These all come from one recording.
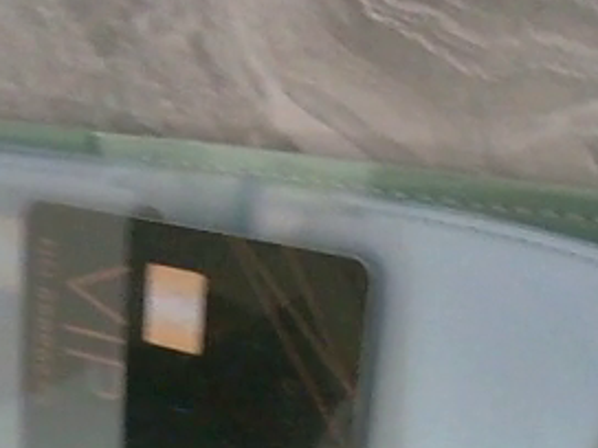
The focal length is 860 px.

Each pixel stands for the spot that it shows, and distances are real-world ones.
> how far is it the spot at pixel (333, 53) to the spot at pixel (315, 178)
Estimated: 16mm.
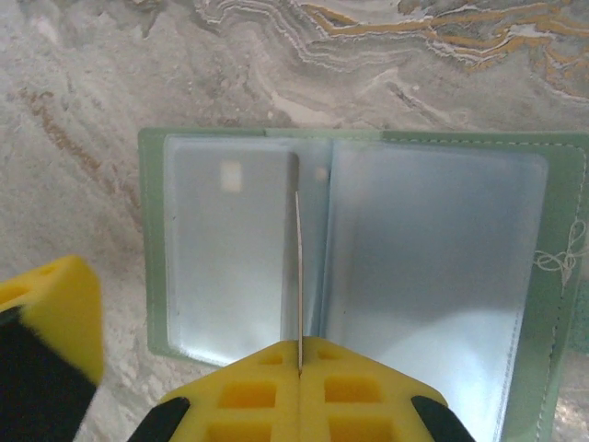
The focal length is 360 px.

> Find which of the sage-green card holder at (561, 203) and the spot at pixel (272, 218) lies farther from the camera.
It would be the spot at pixel (272, 218).
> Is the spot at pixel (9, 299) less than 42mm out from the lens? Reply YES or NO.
NO
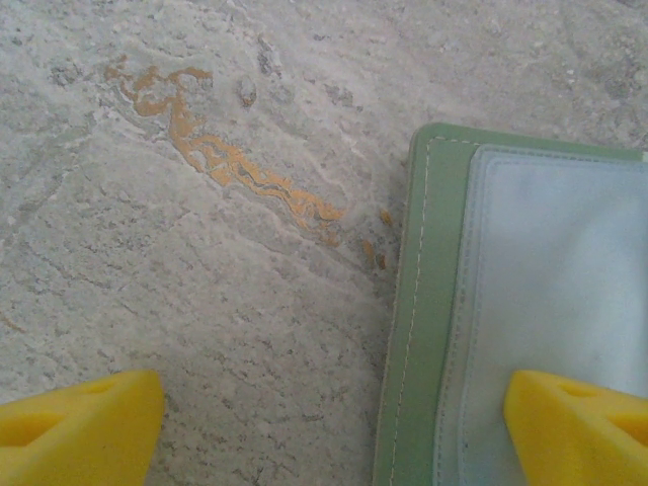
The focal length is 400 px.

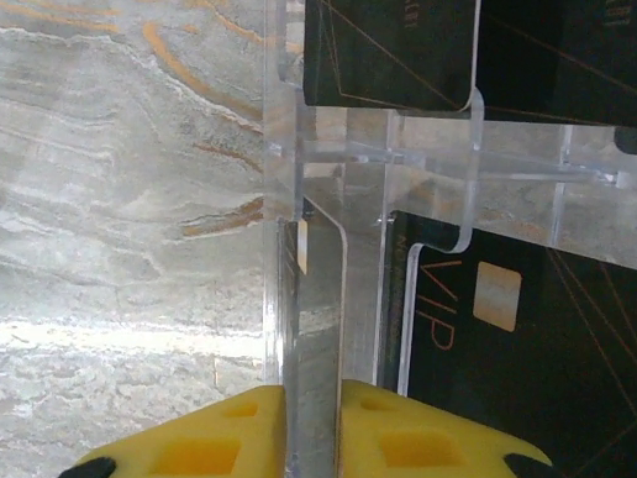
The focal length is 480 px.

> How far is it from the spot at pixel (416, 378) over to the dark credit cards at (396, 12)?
73mm
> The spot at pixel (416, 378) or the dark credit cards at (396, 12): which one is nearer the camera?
The dark credit cards at (396, 12) are closer.
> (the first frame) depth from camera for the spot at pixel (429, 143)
Maybe 108mm.
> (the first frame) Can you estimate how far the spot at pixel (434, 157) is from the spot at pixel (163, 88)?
roughly 41mm
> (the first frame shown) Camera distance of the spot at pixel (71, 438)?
Roughly 136mm.
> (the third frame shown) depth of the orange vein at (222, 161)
I'd estimate 100mm.
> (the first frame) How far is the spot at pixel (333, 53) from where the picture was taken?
Estimated at 114mm.
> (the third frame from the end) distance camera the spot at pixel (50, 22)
181mm or so.
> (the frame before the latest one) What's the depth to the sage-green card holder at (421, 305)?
About 92mm.
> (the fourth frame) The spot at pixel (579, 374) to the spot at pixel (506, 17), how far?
I get 57mm.
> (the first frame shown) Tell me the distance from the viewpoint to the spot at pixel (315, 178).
It's 116mm away.
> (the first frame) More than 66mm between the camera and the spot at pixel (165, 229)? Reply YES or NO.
YES
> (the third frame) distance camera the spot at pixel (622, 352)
It's 89mm away.
